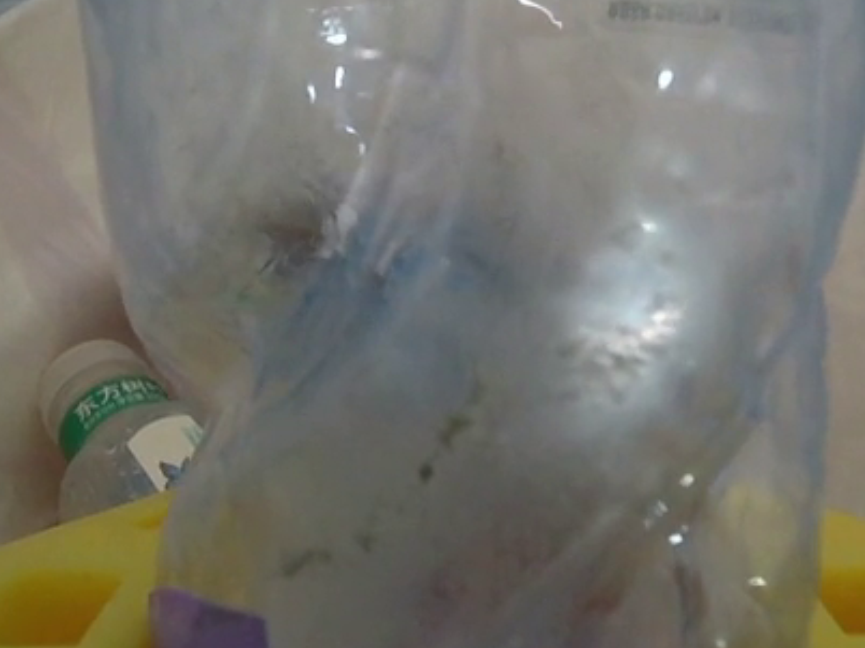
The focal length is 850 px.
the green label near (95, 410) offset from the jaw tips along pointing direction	160mm
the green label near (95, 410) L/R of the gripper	Left
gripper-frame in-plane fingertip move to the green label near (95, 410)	Left by 126mm / down by 115mm
